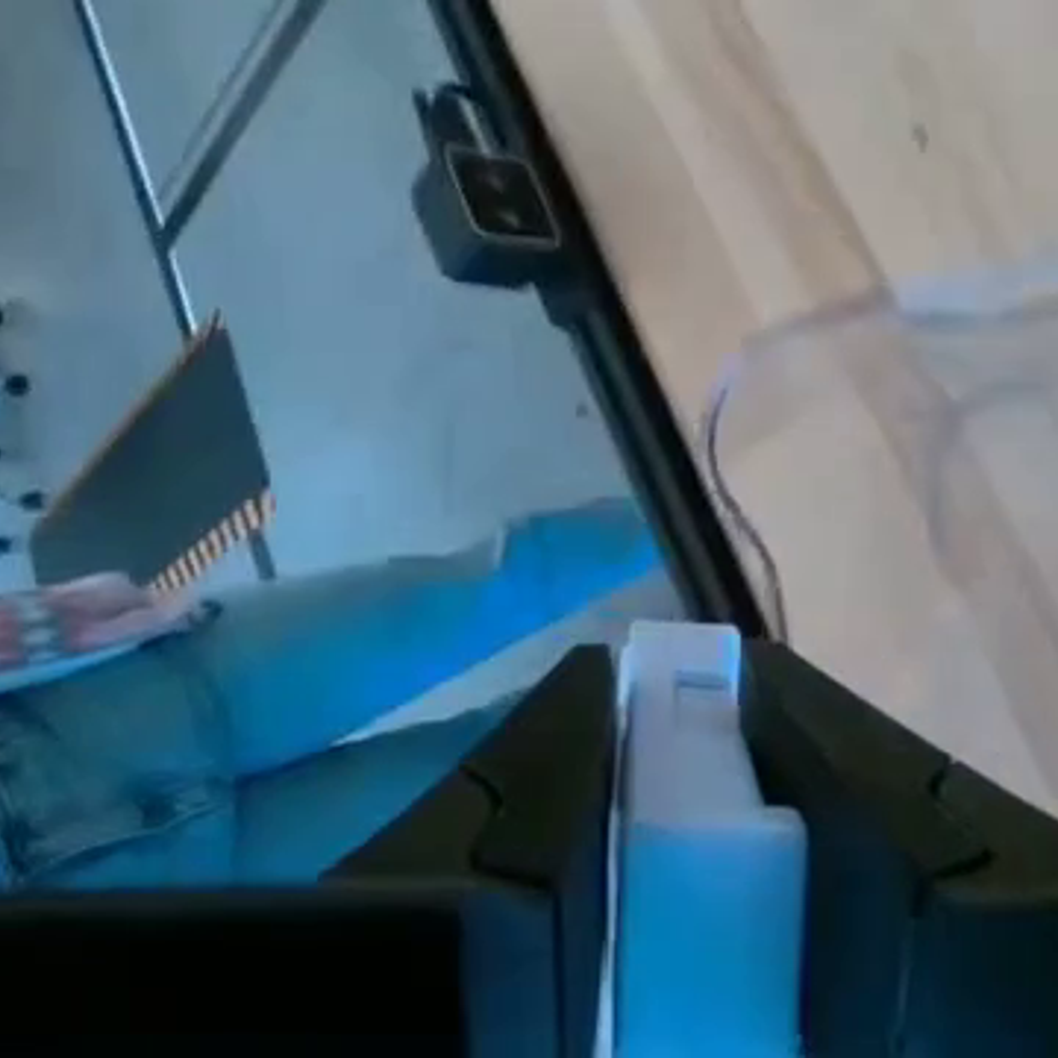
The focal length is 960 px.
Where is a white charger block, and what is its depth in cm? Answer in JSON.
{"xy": [712, 850], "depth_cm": 7.8}
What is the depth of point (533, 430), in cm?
154.3
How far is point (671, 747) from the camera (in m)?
0.09
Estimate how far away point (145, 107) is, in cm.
232.8
